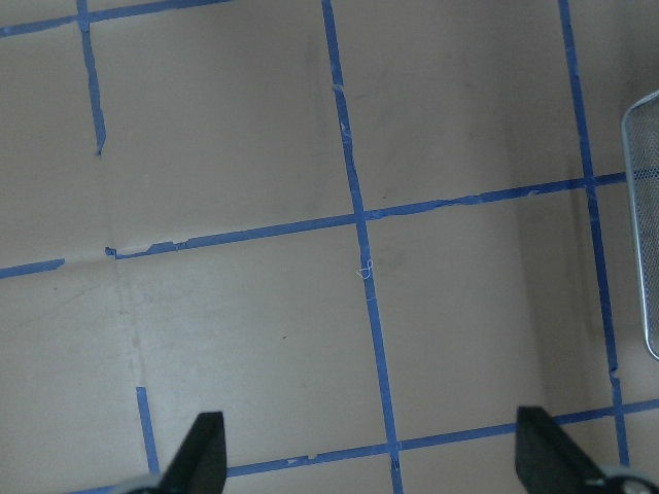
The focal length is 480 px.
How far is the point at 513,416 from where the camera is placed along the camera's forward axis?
0.491 metres

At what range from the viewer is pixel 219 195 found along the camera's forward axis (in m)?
0.480

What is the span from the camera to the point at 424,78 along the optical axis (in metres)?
0.480

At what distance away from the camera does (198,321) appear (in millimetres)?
484

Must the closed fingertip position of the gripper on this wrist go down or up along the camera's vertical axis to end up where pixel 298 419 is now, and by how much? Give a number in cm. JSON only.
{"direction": "down", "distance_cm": 12.0}

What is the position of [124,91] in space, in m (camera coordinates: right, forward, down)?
(-0.212, 0.475, -0.153)

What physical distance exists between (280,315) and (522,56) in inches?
14.18

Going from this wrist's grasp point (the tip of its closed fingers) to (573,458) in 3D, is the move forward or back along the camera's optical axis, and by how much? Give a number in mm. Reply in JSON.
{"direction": "back", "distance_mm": 45}

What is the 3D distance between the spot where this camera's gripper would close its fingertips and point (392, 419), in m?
0.354

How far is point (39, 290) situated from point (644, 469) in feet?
2.137

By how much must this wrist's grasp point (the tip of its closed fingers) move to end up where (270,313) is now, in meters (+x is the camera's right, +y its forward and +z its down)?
(-0.077, 0.325, 0.011)

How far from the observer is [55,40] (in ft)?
1.551

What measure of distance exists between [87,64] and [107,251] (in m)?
0.189

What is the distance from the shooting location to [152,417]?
0.485m

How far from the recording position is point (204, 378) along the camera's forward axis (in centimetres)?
48.5

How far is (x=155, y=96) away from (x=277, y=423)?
1.160 feet

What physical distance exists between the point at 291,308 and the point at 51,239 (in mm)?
251

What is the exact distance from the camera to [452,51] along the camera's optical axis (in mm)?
480

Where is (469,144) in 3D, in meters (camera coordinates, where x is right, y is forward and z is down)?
(0.135, 0.483, -0.101)

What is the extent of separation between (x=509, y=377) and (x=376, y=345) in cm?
14.1

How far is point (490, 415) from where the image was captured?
0.491m

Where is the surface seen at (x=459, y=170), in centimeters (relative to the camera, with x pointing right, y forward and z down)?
(12.6, 48.3, -7.5)
